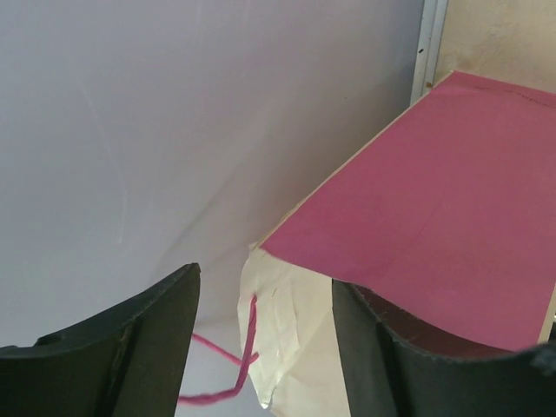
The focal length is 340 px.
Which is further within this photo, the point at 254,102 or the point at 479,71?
the point at 479,71

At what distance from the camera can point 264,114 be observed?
0.208 metres

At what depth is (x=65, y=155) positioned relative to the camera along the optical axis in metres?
0.127

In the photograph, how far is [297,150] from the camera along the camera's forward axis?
0.821 feet

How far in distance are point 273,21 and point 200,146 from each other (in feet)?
0.262

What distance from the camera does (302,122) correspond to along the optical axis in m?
0.241

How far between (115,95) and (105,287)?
0.091 metres

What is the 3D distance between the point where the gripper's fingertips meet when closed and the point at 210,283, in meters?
0.093

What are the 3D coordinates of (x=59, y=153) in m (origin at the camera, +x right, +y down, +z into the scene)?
(-0.084, -0.022, 0.125)

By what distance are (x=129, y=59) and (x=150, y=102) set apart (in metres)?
0.019

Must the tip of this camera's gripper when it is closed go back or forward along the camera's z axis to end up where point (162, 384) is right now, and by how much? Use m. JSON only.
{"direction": "back", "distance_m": 0.052}

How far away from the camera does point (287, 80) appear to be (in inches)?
8.32

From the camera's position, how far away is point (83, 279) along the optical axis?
15.3 centimetres

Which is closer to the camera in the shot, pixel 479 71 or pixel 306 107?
pixel 306 107

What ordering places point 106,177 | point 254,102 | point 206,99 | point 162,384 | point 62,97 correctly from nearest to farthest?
point 162,384, point 62,97, point 106,177, point 206,99, point 254,102

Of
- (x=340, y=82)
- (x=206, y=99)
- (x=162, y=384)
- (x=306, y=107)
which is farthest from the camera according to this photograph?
(x=340, y=82)

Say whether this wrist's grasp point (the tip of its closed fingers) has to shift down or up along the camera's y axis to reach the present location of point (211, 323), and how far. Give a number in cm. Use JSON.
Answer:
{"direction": "down", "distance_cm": 5.8}

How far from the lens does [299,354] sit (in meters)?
0.283

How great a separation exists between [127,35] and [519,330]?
0.187 m

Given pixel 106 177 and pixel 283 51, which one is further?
pixel 283 51

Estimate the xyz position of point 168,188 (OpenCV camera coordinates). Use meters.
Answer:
(-0.059, -0.011, 0.172)

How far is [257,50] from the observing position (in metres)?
0.183

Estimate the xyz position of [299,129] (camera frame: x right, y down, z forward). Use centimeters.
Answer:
(1.1, -5.8, 24.2)

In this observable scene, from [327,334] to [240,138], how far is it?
18.7cm

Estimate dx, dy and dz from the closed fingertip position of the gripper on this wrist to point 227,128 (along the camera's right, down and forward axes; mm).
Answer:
(-23, -70, 39)

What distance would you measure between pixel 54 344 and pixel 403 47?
35.0 centimetres

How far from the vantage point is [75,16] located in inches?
4.45
